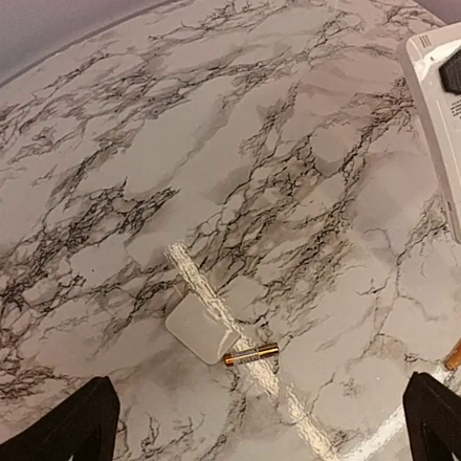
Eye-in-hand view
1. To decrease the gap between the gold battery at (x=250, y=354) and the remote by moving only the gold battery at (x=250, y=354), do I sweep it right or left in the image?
right
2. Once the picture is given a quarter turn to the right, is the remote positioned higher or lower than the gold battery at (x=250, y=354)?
lower
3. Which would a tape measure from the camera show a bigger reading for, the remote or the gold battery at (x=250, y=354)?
the gold battery
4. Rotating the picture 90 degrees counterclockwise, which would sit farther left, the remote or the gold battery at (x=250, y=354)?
the remote
